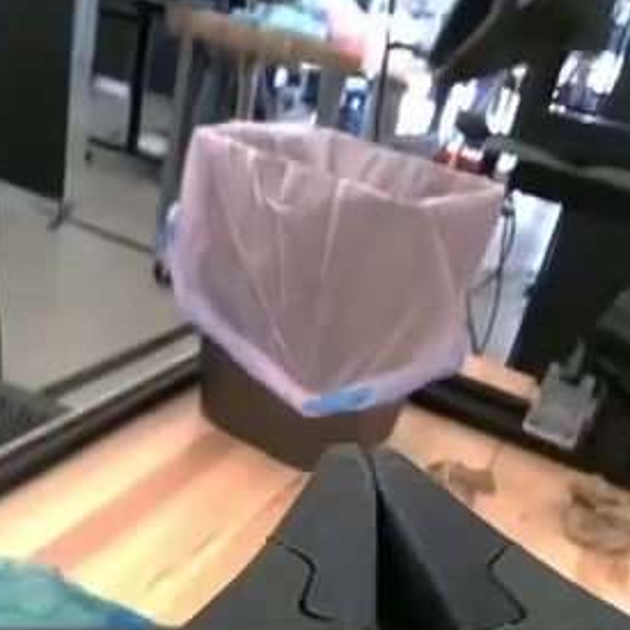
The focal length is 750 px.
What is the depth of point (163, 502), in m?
0.539
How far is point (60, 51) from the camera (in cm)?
338.4
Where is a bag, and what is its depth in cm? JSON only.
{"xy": [331, 230], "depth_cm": 50.4}
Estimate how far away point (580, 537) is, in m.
0.612
